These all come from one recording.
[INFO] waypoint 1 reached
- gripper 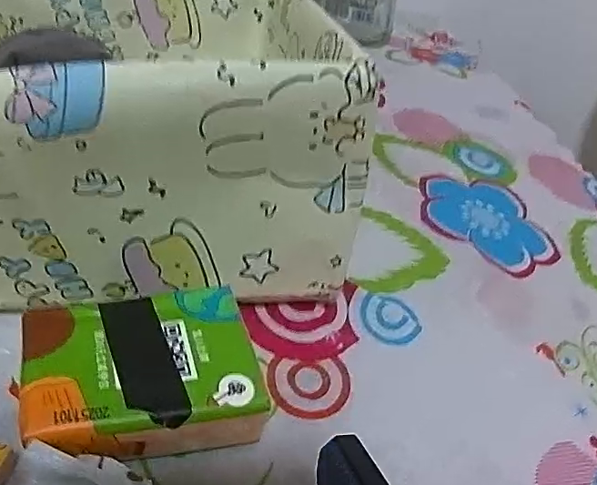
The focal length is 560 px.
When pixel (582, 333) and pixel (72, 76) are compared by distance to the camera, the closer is pixel (72, 76).
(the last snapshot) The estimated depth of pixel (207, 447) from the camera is 162 millimeters.
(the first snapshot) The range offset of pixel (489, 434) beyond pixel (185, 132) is 27 millimeters.
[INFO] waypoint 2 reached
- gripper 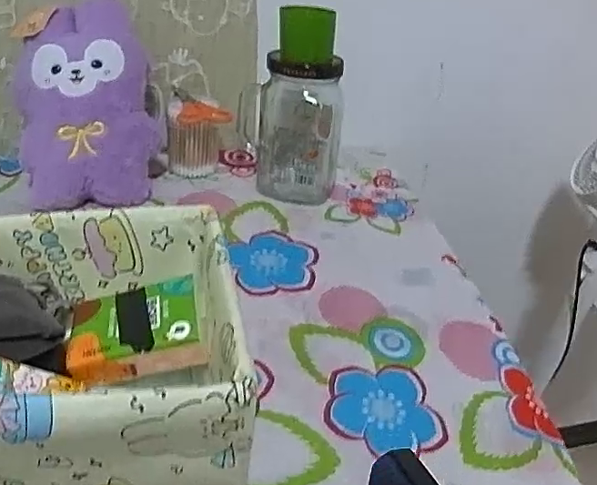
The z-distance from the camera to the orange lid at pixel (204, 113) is 530 millimeters.
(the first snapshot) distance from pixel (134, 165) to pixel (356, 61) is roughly 74 millimeters
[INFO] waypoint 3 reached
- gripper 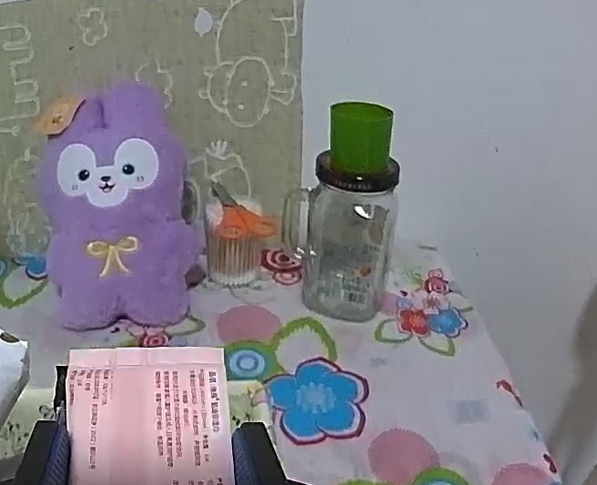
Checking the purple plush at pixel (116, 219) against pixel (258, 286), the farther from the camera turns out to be pixel (258, 286).
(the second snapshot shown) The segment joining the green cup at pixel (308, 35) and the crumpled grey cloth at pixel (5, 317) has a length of 353 millimeters.
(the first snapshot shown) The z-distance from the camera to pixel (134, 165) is 161 millimeters.
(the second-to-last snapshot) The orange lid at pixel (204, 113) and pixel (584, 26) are 542 millimeters apart.
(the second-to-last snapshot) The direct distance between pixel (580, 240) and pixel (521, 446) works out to 629 millimeters.
